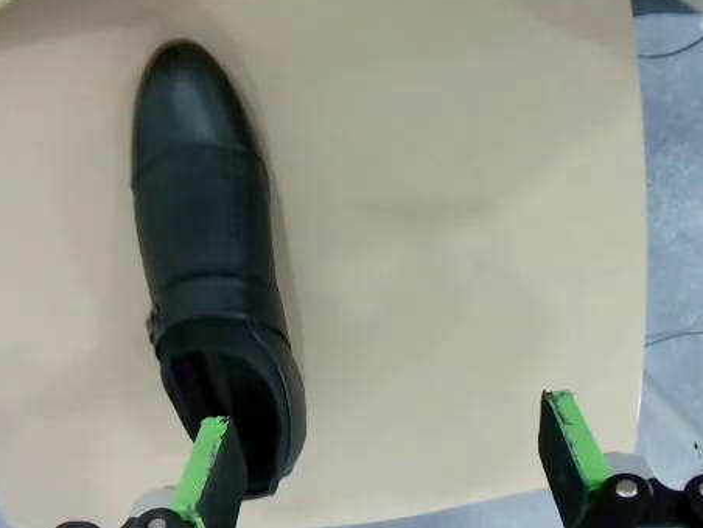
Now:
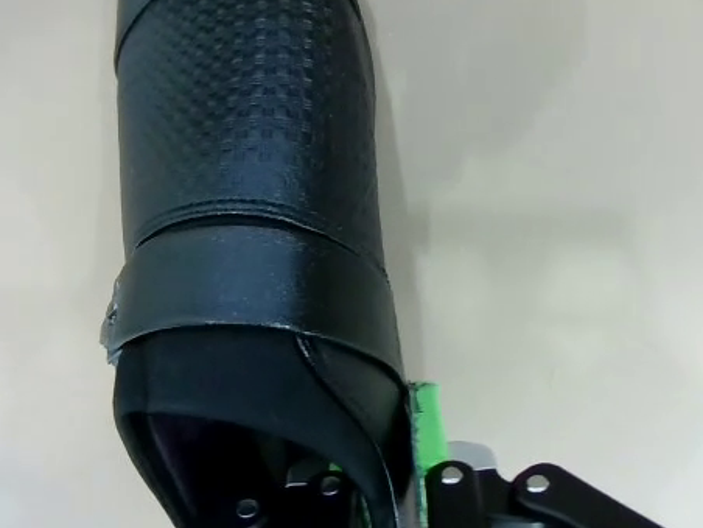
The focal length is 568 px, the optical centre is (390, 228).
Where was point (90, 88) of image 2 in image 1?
[107, 184]
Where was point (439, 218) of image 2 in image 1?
[304, 261]
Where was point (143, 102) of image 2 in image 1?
[160, 215]
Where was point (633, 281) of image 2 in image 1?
[413, 294]
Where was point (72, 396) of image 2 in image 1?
[88, 367]
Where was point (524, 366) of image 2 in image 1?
[354, 340]
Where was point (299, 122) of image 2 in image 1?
[235, 232]
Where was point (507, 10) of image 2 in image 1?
[340, 151]
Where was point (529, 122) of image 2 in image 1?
[351, 211]
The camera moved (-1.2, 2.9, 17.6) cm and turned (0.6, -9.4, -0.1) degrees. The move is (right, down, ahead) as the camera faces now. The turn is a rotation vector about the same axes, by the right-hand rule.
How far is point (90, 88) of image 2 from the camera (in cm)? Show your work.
In image 1: (107, 184)
Lens distortion: too large to triangulate
Depth ≈ 19.6 cm
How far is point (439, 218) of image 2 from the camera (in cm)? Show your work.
In image 1: (304, 261)
Lens distortion: small
Without the rotation = (304, 261) rotated by (-0.6, 9.4, 0.1) degrees = (398, 267)
Parallax in y = 267 - 218 = 49 px
Pixels from centre = 267 - 228 = 39 px
Depth = (focal length * move down - pixels from centre * move ahead) / parallax = (568 * 2.9 - 39 * 17.6) / 49 = (1647.2 - 686.4) / 49 = 960.8 / 49 = 19.6 cm
